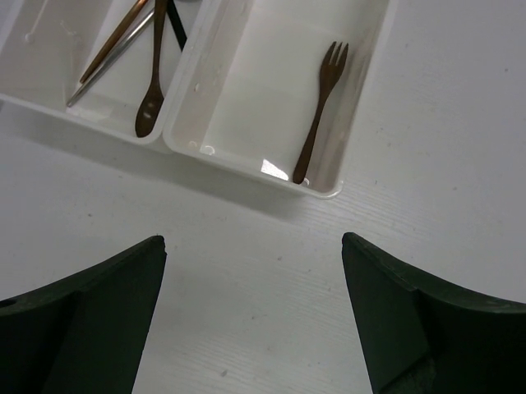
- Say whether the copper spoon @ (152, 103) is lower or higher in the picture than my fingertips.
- Higher
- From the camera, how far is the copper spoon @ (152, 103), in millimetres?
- Approx. 322 mm
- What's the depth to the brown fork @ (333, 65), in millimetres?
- Approx. 345 mm
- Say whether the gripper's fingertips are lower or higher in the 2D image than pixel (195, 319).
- Higher
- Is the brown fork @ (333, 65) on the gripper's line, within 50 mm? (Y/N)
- N
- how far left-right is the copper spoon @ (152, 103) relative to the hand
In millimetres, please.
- Left 105 mm
